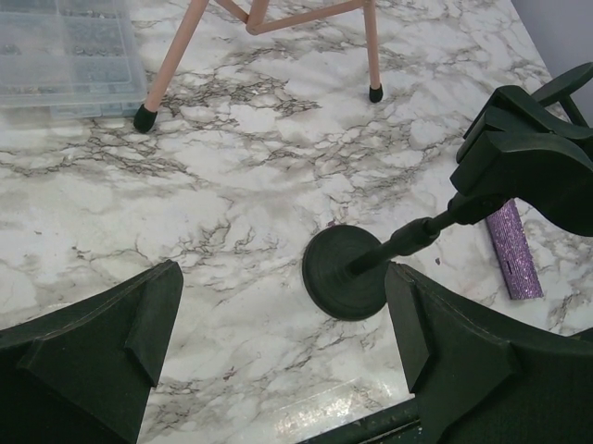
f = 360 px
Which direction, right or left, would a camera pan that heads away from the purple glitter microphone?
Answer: left
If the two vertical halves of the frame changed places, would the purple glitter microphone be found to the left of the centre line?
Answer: yes
